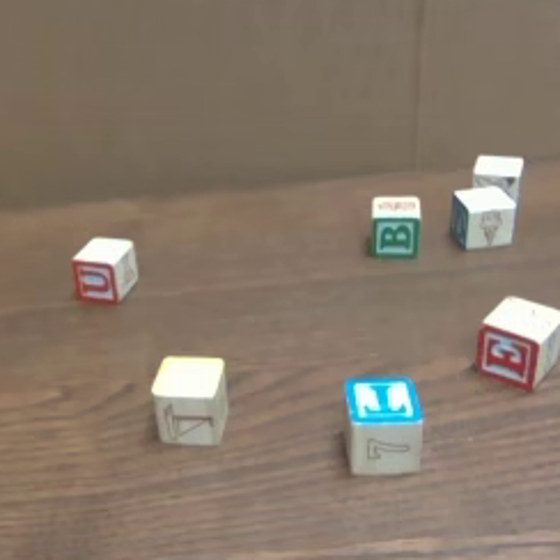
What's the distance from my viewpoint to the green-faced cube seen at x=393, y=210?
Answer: 47.7 cm
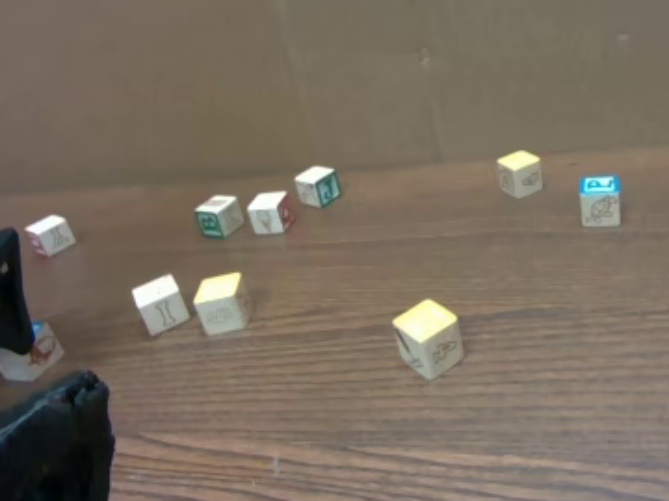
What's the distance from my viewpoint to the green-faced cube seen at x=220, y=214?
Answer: 56.7 cm
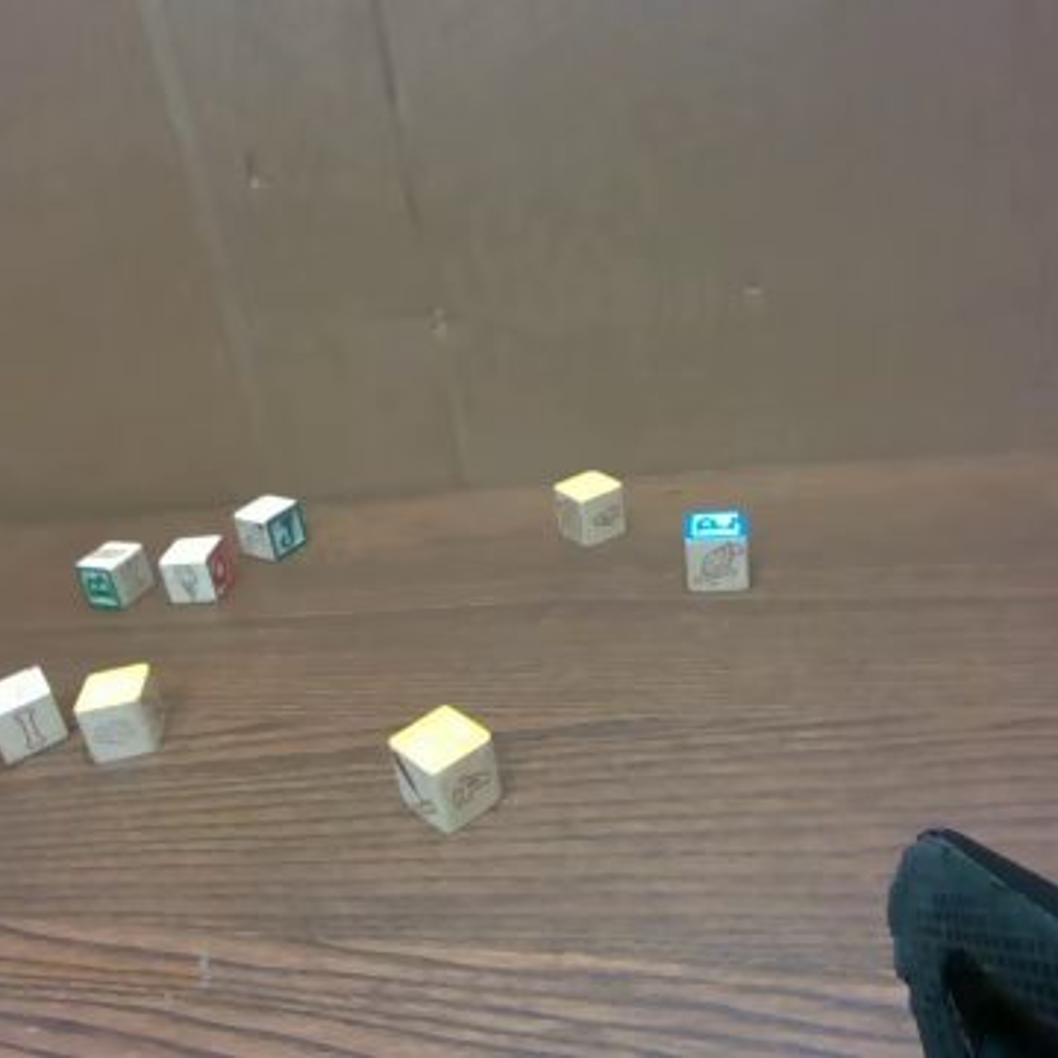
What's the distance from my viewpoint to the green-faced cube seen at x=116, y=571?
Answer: 56.7 cm
